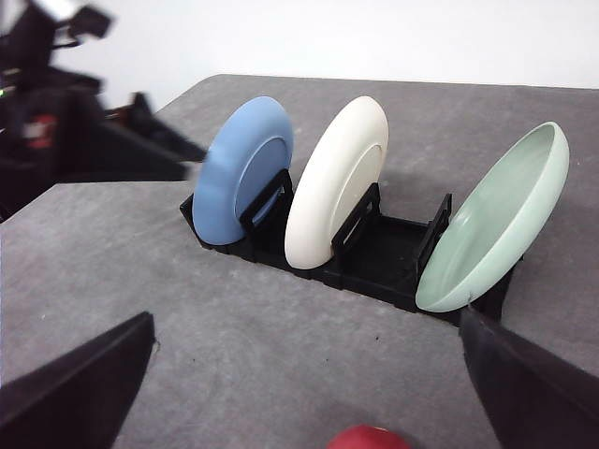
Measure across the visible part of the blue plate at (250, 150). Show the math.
Real size ≈ 18.5 cm
Opposite edges: (198, 234), (281, 107)
Apparent size = √((281 − 198)² + (234 − 107)²) = 152 px
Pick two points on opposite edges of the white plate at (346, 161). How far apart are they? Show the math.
Real size ≈ 18.8 cm
Opposite edges: (287, 261), (380, 106)
Apparent size = √((380 − 287)² + (261 − 106)²) = 181 px
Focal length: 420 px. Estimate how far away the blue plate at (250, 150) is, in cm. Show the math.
Depth = focal length × real size ÷ apparent size = 420 × 18.5 ÷ 152 = 51.1 cm
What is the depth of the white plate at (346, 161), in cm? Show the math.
Depth = focal length × real size ÷ apparent size = 420 × 18.8 ÷ 181 = 43.6 cm
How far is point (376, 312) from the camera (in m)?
0.460
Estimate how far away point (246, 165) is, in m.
0.482
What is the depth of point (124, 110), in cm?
36.4
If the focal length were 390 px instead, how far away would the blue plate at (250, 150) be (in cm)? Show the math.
Depth = focal length × real size ÷ apparent size = 390 × 18.5 ÷ 152 = 47.5 cm
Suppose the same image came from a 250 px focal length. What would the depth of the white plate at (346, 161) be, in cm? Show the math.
Depth = focal length × real size ÷ apparent size = 250 × 18.8 ÷ 181 = 26.0 cm
